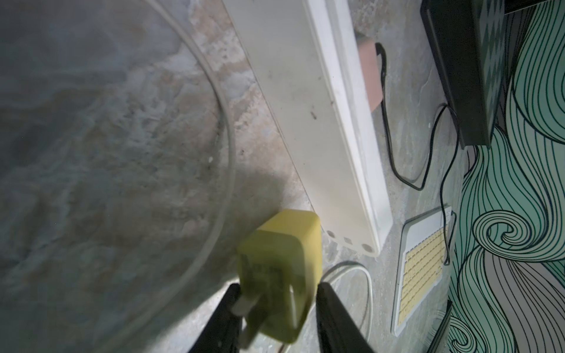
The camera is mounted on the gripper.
Input: how much to move the arm left or right and up or down so it lines up with the yellow charger @ x=284, y=244
Report lengths in m. Return JSON. Count right and up as positive.
Output: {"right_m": 0.002, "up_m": 0.026}
Input: Need depth of the yellow charger @ x=284, y=244 from the camera. Report lengths in m. Return JSON.
Output: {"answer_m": 0.085}
